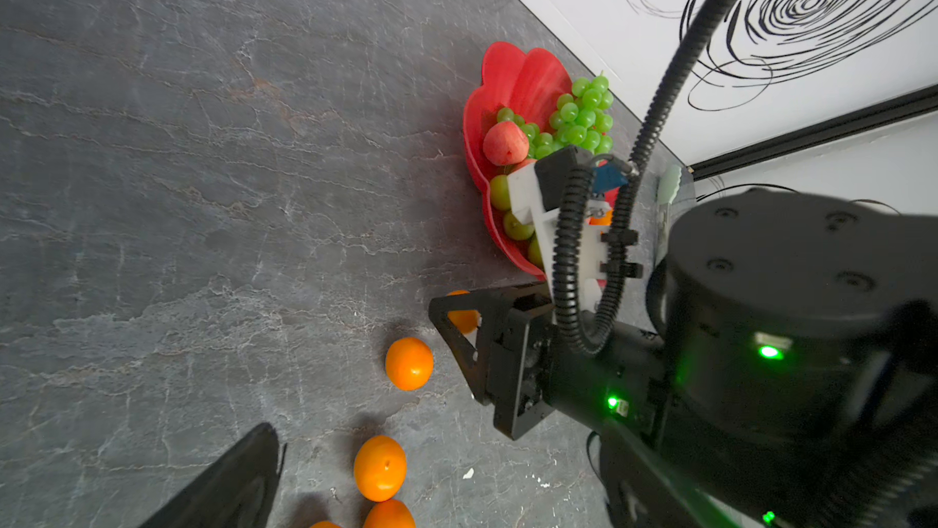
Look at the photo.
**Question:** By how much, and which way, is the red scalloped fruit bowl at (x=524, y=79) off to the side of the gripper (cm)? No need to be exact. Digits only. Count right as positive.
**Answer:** 9

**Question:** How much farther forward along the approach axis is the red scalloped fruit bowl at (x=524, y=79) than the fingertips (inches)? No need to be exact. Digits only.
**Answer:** 14

